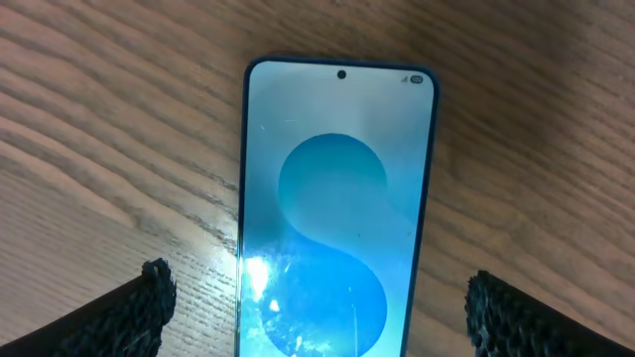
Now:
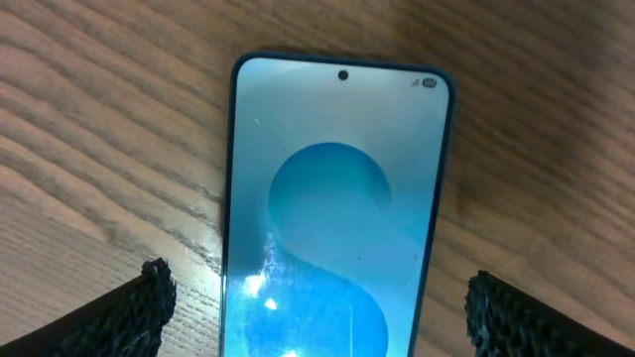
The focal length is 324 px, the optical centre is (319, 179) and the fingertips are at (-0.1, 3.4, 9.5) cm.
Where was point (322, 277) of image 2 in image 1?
[326, 253]
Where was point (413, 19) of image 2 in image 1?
[401, 24]
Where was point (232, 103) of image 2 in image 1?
[245, 102]
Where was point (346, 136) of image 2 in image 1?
[346, 127]
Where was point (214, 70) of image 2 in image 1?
[229, 73]
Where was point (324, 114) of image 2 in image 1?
[326, 108]
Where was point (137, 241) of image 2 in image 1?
[161, 226]
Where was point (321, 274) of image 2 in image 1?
[326, 249]
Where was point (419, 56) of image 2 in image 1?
[407, 56]
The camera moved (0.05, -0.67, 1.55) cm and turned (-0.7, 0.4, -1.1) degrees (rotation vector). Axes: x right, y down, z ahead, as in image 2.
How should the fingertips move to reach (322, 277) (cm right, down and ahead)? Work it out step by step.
Match in image 1: (326, 253)
Lens distortion: small
With the camera's turn undone = (326, 253) rotated by (0.7, -0.4, 1.1) degrees = (322, 249)
Parallax in y = 249 - 277 = -28 px
Pixels from centre = 249 - 179 = 70 px
Depth = (focal length * move down - pixels from centre * move ahead) / parallax = (324 * (-0.67) - 70 * 1.55) / (-28) = (-217.08 - 108.5) / (-28) = -325.58 / (-28) = 11.6 cm
Right of the camera = (x - centre x) * depth / focal length = (322 - 319) * 11.6 / 324 = 0.1 cm
Down from the camera = (y - centre y) * depth / focal length = (277 - 179) * 11.6 / 324 = 3.5 cm
From the fingertips = (right, down, depth) - fingertips = (0.1, 3.5, 11.6) - (-0.1, 3.4, 9.5) = (0.2, 0.1, 2.1) cm
Is that point where the fingertips would close? no
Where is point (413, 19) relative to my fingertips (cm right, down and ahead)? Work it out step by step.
Match in image 1: (401, 24)
Lens distortion: small
With the camera's turn undone = (401, 24) rotated by (0.7, -0.4, 1.1) degrees = (402, 21)
Parallax in x = 402 - 413 = -11 px
Pixels from centre = 402 - 319 = 83 px
Depth = (focal length * move right - pixels from centre * move ahead) / parallax = (324 * 0.05 - 83 * 1.55) / (-11) = (16.2 - 128.65) / (-11) = -112.45 / (-11) = 10.2 cm
Right of the camera = (x - centre x) * depth / focal length = (413 - 319) * 10.2 / 324 = 3.0 cm
Down from the camera = (y - centre y) * depth / focal length = (19 - 179) * 10.2 / 324 = -5.0 cm
From the fingertips = (right, down, depth) - fingertips = (3.0, -5.0, 10.2) - (-0.1, 3.4, 9.5) = (3.1, -8.4, 0.7) cm
Is that point where the fingertips would close? no
